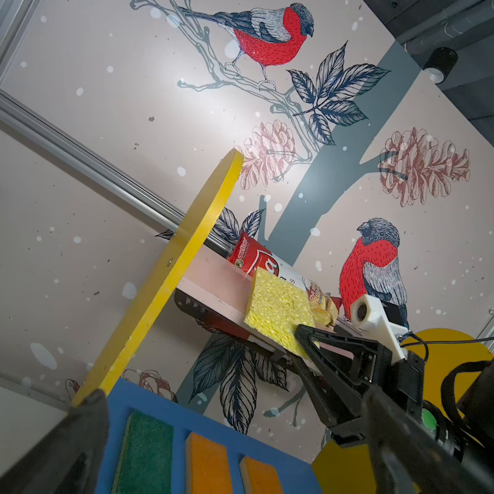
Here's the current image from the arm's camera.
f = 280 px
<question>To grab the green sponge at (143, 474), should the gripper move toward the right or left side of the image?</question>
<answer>left</answer>
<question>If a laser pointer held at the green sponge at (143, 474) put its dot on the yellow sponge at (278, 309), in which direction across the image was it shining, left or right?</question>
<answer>right</answer>
